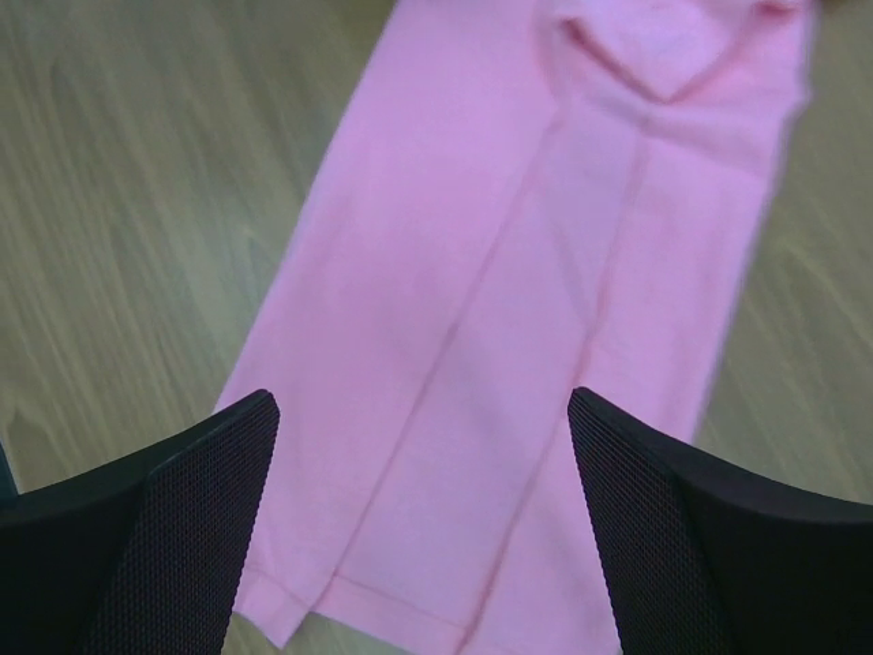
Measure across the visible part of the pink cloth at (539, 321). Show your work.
Physical size ≈ 25.4 cm
Opposite edges: (292, 238), (712, 379)
Size in pixels = √((712 - 292)² + (379 - 238)²) = 443 px
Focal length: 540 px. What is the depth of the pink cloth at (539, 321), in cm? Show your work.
Distance from the camera = focal length · physical size / size in pixels = 540 · 25.4 / 443 = 31.0 cm
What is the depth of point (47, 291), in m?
0.325
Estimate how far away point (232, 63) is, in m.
0.333
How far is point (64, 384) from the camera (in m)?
0.319
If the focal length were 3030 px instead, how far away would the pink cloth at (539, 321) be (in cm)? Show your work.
Distance from the camera = focal length · physical size / size in pixels = 3030 · 25.4 / 443 = 173.7 cm
